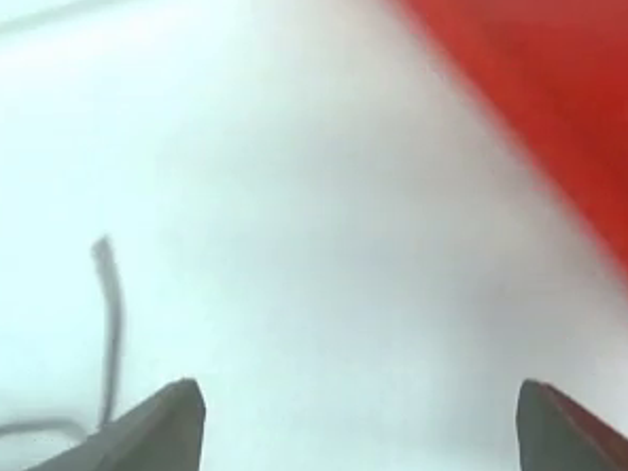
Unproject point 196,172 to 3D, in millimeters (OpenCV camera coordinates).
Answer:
(-51, -27, 368)

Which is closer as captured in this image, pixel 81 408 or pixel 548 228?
pixel 548 228

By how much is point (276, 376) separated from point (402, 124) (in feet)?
0.383

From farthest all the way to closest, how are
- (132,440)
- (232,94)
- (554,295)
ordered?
(232,94), (554,295), (132,440)

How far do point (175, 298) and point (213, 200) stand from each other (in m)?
0.046

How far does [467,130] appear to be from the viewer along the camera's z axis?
33.4 centimetres

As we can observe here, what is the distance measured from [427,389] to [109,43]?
211mm

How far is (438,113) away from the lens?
338 mm

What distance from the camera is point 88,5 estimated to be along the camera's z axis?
387 millimetres

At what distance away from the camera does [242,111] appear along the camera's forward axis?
14.36 inches

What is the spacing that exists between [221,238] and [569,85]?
0.510ft

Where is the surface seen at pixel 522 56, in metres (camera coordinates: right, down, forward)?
(0.081, -0.069, 0.325)

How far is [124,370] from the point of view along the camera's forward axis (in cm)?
36.9

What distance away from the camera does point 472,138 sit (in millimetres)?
333

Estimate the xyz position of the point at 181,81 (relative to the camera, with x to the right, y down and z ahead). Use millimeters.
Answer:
(-58, -67, 375)

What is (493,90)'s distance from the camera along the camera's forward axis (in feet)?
0.869

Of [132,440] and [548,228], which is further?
[548,228]

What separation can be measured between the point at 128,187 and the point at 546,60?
18.7 centimetres

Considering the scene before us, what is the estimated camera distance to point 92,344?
37.5 cm

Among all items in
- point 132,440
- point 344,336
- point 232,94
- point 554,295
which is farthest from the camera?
point 232,94

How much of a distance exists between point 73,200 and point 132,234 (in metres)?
0.034

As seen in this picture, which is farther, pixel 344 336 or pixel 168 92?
pixel 168 92

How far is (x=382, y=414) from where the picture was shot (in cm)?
33.1
